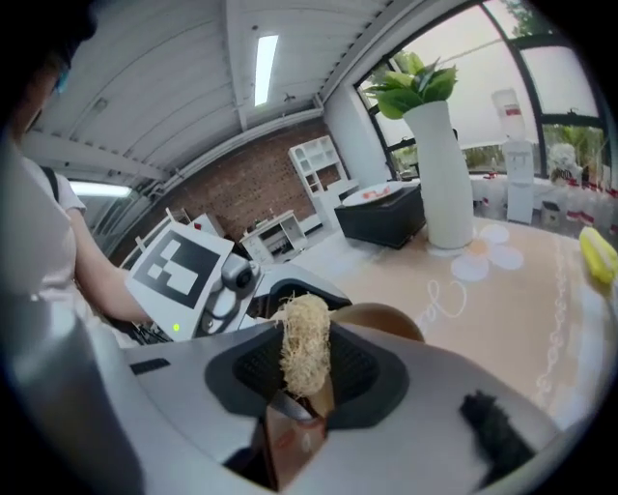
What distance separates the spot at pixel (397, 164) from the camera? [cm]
The camera is 245.1 centimeters from the spot at pixel (397, 164).
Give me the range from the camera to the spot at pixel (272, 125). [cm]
241.5 centimeters.
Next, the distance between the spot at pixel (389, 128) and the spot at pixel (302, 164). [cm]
Approximately 192.1 centimeters.
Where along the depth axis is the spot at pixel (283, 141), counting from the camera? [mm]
2867 millimeters.
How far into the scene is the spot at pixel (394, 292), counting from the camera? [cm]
The depth is 19.6 centimeters.
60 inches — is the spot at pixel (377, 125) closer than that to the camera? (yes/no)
No
